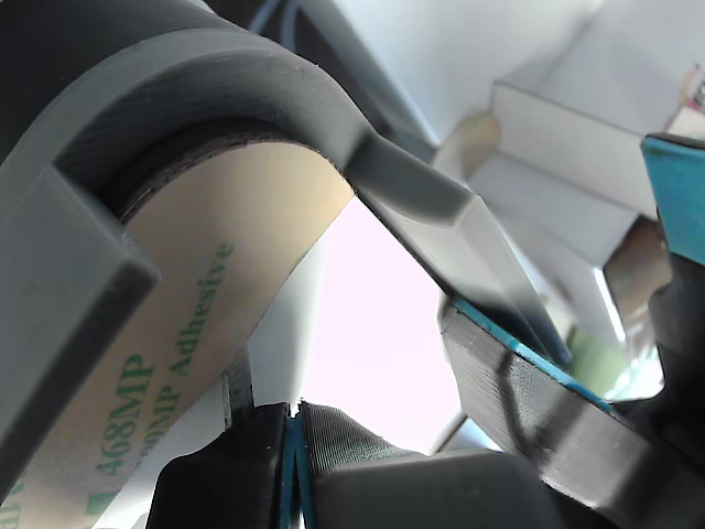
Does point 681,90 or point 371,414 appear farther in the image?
point 681,90

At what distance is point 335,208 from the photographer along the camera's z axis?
114 millimetres

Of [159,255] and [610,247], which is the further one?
[610,247]

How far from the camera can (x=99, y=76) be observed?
3.41 inches

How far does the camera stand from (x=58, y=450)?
9.6cm

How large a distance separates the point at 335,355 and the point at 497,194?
20.4 cm

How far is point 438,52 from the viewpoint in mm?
275

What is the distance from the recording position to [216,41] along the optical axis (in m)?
0.093

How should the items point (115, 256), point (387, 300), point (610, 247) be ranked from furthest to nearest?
point (610, 247) → point (387, 300) → point (115, 256)

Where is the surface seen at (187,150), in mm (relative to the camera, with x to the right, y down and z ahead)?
(-22, -16, 90)

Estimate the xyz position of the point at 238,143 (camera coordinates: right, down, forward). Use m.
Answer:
(-0.016, -0.017, 0.093)

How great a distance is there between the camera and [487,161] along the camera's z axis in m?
0.331

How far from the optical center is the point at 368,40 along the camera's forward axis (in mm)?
248

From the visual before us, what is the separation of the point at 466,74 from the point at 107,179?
0.227 meters

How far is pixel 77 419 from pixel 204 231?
3.2 centimetres

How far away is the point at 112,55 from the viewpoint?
0.089 meters

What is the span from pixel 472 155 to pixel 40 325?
0.269 metres

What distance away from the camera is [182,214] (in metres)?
0.091

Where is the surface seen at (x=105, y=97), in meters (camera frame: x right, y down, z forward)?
(-0.031, -0.022, 0.084)

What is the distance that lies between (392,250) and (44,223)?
0.222 feet

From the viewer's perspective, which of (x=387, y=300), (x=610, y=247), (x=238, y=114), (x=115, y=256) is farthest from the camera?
(x=610, y=247)

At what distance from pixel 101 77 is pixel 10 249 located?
0.025m

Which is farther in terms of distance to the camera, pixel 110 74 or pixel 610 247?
pixel 610 247
